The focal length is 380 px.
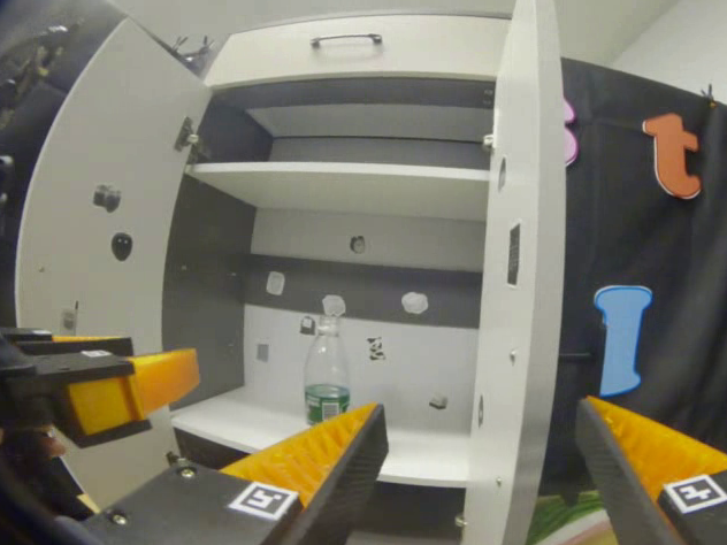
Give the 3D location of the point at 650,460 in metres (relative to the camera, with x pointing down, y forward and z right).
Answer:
(0.072, 0.075, 0.083)

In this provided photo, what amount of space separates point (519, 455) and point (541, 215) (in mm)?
145

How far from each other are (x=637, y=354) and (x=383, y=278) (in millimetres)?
581

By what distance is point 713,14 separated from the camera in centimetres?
58.4

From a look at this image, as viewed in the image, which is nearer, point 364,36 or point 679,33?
point 364,36

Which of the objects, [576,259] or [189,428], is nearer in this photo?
[189,428]

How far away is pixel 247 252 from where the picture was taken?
2.303 ft

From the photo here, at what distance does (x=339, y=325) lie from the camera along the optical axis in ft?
2.23

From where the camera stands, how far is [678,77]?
884 mm

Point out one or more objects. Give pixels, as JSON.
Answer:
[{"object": "bottle", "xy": [327, 370]}]

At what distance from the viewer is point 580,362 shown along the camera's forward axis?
645 mm

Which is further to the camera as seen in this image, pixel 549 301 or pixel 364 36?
pixel 364 36

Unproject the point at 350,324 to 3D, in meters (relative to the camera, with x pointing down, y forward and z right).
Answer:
(0.108, 0.674, -0.027)

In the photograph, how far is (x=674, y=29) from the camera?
2.798 feet

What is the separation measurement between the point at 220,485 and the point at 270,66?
553 mm

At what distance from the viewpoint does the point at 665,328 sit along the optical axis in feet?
1.98

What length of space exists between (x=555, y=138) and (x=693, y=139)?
860mm

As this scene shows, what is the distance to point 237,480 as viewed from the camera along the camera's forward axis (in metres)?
0.09
